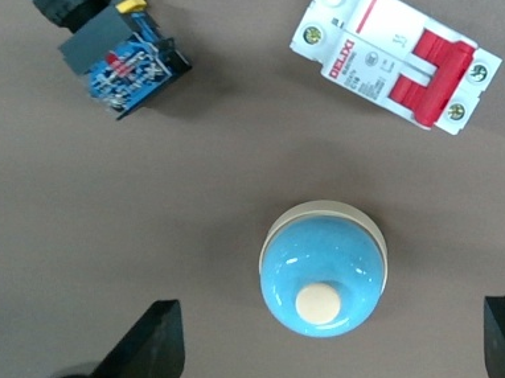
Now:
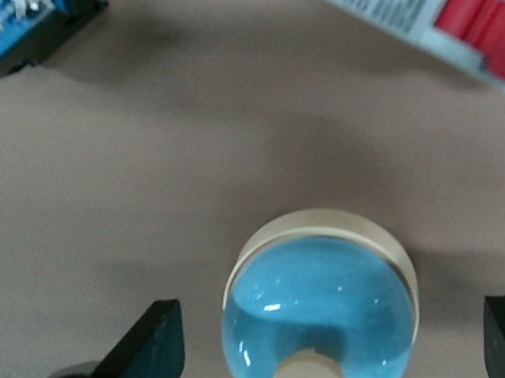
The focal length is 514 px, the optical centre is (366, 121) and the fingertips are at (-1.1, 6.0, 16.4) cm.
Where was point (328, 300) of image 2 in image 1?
[330, 254]
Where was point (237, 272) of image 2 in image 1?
[270, 239]
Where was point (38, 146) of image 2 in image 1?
[139, 157]
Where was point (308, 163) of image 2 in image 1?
[317, 169]
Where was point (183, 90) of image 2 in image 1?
[236, 122]
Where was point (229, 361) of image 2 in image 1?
[265, 293]
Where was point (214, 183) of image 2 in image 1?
[256, 178]
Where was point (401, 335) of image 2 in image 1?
[377, 276]
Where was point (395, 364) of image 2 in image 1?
[374, 293]
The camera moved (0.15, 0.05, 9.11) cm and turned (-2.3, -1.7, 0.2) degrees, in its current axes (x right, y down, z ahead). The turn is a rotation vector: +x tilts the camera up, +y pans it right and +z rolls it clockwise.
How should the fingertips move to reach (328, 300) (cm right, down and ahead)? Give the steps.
In image 1: (330, 254)
Lens distortion: small
Corrected for the turn = (330, 254) rotated by (2.3, 1.7, -0.2) degrees = (346, 232)
Shift in y = 232 - 300 = -68 px
Pixels from centre = 232 - 121 = 111 px
Depth = (focal length * move down - pixels from centre * move ahead) / shift = (514 * 0.05 - 111 * 9.11) / (-68) = (25.7 - 1011.21) / (-68) = -985.51 / (-68) = 14.5 cm
Right of the camera = (x - centre x) * depth / focal length = (328 - 366) * 14.5 / 514 = -1.1 cm
Down from the camera = (y - centre y) * depth / focal length = (300 - 121) * 14.5 / 514 = 5.0 cm
From the fingertips = (right, down, depth) - fingertips = (-1.1, 5.0, 14.5) - (-1.1, 6.0, 16.4) = (0.0, -1.0, -1.9) cm
Would the fingertips close on that exact spot? maybe
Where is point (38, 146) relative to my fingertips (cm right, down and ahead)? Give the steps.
In image 1: (139, 157)
Lens distortion: small
Corrected for the turn = (139, 157) rotated by (2.3, 1.7, -0.2) degrees = (158, 137)
Shift in x = 158 - 38 = 120 px
Pixels from centre = 158 - 366 = -208 px
Depth = (focal length * move right - pixels from centre * move ahead) / shift = (514 * 0.15 - (-208) * 9.11) / 120 = (77.1 - (-1894.88)) / 120 = 1971.98 / 120 = 16.4 cm
Right of the camera = (x - centre x) * depth / focal length = (38 - 366) * 16.4 / 514 = -10.5 cm
Down from the camera = (y - centre y) * depth / focal length = (146 - 121) * 16.4 / 514 = 0.8 cm
From the fingertips = (right, down, depth) - fingertips = (-10.5, 0.8, 16.4) - (-1.1, 6.0, 16.4) = (-9.4, -5.2, 0.0) cm
Would the fingertips close on that exact spot? no
